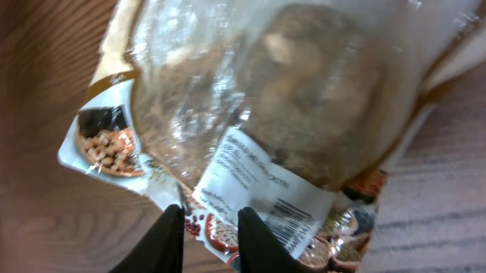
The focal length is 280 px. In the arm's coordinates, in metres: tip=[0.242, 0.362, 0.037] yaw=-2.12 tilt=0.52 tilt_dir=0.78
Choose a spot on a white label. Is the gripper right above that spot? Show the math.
White label: at (271, 192)
Spot straight below the gripper: (229, 201)
Offset right in the image ≈ 0.015 m
Offset up in the image ≈ 0.007 m
Image right, in the arm's axes = (cos(yaw), sin(yaw)) = (cos(-2.12), sin(-2.12)) = (-0.522, -0.853)
Image up, in the arm's axes = (-sin(yaw), cos(yaw)) = (0.853, -0.522)
Move = offset right × image right + offset up × image up = 0.015 × (-0.522, -0.853) + 0.007 × (0.853, -0.522) = (-0.002, -0.016) m
New position = tip + move = (0.242, 0.362) + (-0.002, -0.016) = (0.240, 0.346) m
Distance to move = √((-0.002)² + (-0.016)²) = 0.016 m
Lined up (within 0.02 m)? 0.016 < 0.02, so yes
